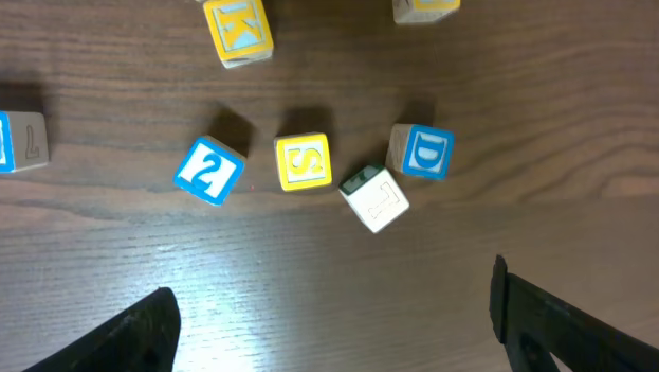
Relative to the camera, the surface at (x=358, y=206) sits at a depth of 0.211 meters.
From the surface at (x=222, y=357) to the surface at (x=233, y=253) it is 0.078 meters.
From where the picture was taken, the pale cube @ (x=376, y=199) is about 0.212 meters away.
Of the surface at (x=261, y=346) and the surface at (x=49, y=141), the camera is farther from the surface at (x=261, y=346).
